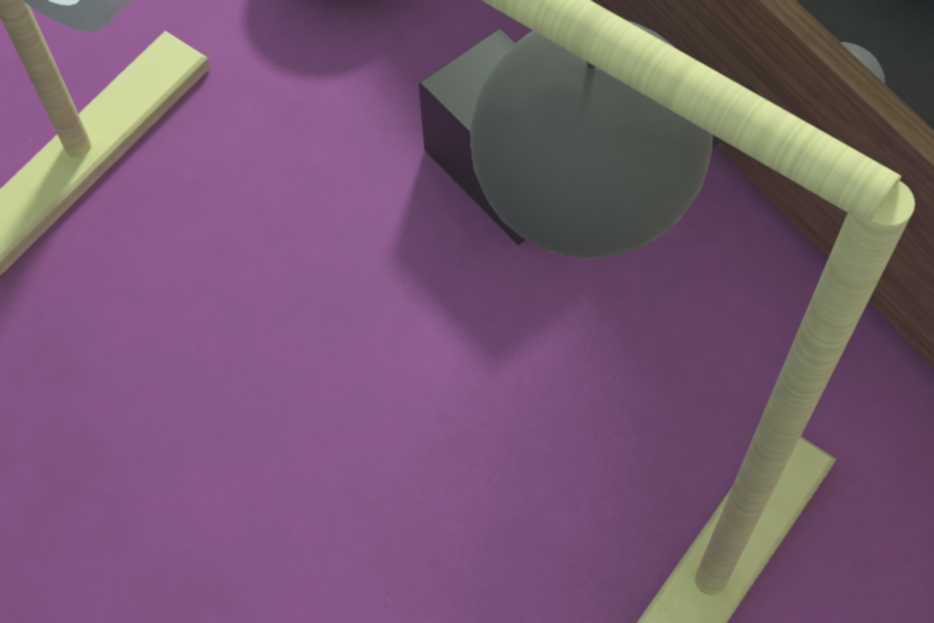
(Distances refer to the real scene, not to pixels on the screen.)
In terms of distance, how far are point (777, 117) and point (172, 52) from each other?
1.541 ft

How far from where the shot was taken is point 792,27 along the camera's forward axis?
58.9 centimetres

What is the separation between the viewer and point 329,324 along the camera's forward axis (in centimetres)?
67.7

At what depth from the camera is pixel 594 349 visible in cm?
66.8

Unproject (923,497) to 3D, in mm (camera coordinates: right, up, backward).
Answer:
(202, -83, -632)

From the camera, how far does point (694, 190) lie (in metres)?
0.384

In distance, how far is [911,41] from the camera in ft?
2.377

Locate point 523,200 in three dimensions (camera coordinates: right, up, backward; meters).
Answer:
(0.015, 0.029, -0.376)

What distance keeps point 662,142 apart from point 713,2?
0.285m

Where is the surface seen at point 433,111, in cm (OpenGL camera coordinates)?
(-1.6, 9.5, -67.6)

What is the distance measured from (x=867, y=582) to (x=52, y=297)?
0.398 meters

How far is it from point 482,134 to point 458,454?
0.287 m

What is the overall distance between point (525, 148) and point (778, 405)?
121 millimetres

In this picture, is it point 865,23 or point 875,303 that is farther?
point 865,23

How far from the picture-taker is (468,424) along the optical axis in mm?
652

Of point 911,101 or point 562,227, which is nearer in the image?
point 562,227

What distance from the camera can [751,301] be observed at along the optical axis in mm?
678

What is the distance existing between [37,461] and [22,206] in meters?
0.131

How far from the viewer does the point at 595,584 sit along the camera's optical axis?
61.7 cm

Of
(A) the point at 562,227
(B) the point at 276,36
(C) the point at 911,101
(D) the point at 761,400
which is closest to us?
(A) the point at 562,227

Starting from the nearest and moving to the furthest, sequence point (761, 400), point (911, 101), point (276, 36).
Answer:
point (761, 400) → point (911, 101) → point (276, 36)

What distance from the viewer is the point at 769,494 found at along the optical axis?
1.619 ft

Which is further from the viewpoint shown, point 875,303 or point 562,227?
point 875,303
